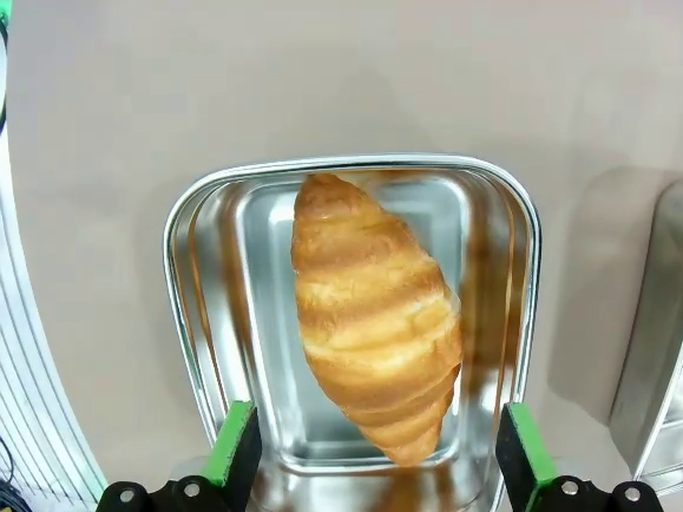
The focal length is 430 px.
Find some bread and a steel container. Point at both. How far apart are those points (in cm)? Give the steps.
Bread: pixel (375, 320), depth ≈ 15.4 cm
Steel container: pixel (190, 271), depth ≈ 14.7 cm
Difference across the image ≈ 7.0 cm
Depth difference = 15.4 - 14.7 = 0.7 cm
Total distance = sqrt(difference across the image^2 + depth difference^2) = sqrt(7.0^2 + 0.7^2) = 7.0 cm
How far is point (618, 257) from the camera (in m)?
0.198
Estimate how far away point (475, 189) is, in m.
0.172
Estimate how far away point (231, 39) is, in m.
0.155
